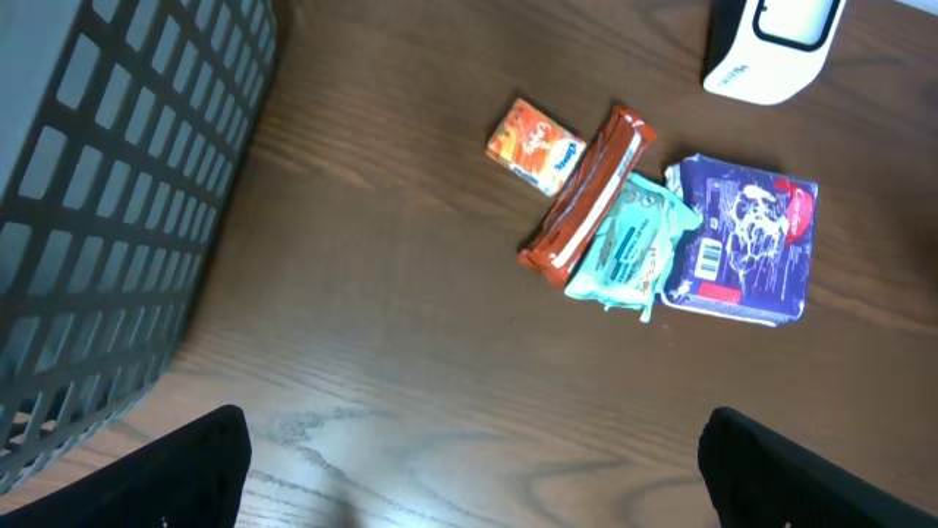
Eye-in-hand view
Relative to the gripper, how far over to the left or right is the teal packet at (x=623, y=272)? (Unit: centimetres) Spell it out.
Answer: right: thirteen centimetres
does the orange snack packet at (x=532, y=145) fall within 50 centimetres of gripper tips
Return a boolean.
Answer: true
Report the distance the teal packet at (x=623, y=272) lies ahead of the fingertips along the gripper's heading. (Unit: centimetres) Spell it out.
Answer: twenty-nine centimetres
